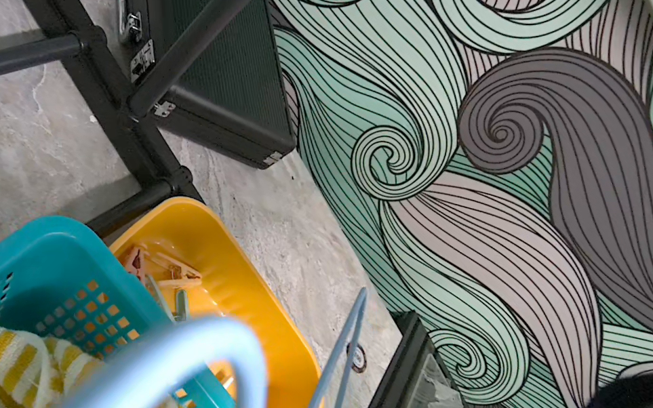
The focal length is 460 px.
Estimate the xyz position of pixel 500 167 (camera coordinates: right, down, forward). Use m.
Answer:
(0.220, -0.041, 0.708)

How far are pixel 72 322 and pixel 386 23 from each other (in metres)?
0.565

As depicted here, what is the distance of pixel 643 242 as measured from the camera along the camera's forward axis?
0.685 m

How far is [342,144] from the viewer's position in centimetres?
76.9

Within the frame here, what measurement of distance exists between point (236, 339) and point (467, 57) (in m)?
0.666

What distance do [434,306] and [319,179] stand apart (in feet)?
0.891

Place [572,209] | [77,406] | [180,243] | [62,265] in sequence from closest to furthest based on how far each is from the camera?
1. [77,406]
2. [62,265]
3. [180,243]
4. [572,209]

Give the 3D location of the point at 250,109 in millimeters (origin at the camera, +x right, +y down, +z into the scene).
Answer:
(-93, -102, 542)

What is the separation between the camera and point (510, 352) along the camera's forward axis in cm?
79.3

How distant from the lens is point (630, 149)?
2.152 ft

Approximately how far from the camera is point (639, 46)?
621mm

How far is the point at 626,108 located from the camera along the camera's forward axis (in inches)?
25.36

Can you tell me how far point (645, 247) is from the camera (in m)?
0.688

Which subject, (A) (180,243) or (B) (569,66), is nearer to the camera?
(A) (180,243)

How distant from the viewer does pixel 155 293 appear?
39.9 cm

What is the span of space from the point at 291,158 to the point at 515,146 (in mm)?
290

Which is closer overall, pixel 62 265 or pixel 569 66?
pixel 62 265

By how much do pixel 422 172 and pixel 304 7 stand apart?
28.7 centimetres

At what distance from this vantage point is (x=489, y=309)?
0.781 meters

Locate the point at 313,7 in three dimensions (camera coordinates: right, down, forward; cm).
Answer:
(-2.9, -26.3, 71.3)

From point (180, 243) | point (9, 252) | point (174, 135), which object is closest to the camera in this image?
point (9, 252)

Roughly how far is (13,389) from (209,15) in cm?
29.4

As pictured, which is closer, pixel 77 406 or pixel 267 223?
pixel 77 406
